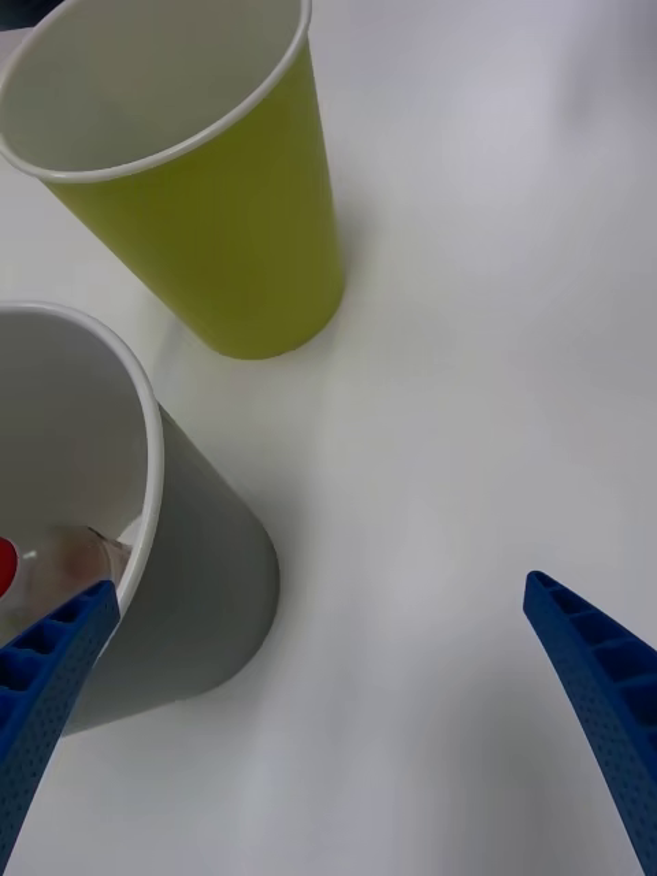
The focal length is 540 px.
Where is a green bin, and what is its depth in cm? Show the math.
Location: (233, 234)
Opposite edges: (39, 179), (329, 179)
Size in pixels = 329 - 39 = 290 px
Physical size ≈ 19.2 cm
Distance = focal length × physical size / size in pixels = 540 × 19.2 / 290 = 35.8 cm
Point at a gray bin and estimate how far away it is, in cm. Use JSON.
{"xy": [192, 589], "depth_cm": 24.4}
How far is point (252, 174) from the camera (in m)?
0.310
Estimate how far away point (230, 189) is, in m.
0.308
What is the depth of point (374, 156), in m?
0.553
